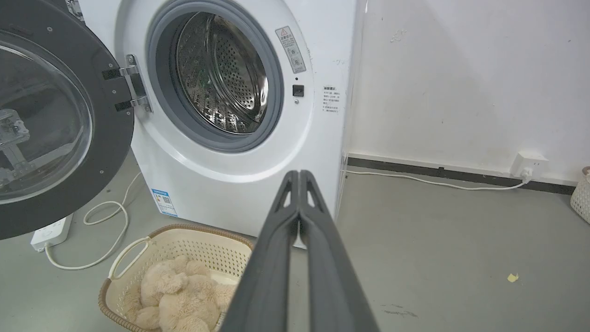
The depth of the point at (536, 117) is 776 millimetres.
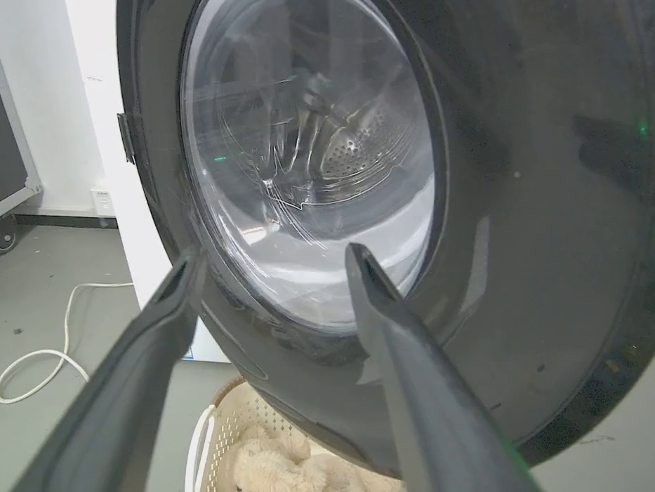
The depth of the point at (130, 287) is 861 millimetres.
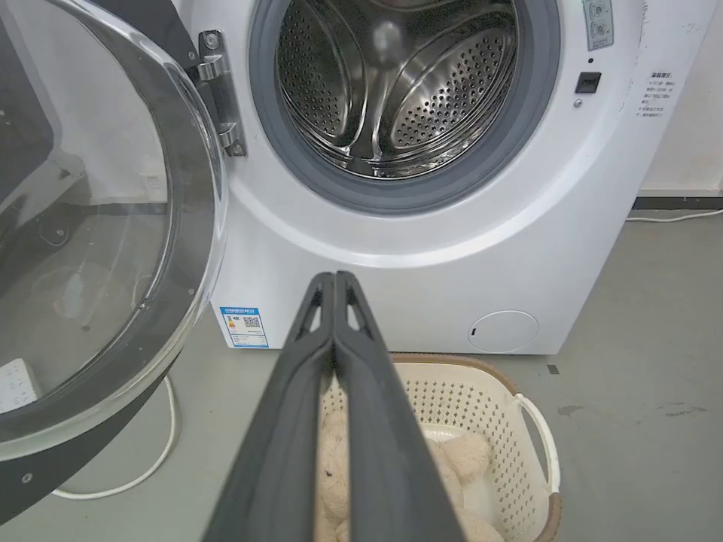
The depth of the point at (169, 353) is 287 millimetres.
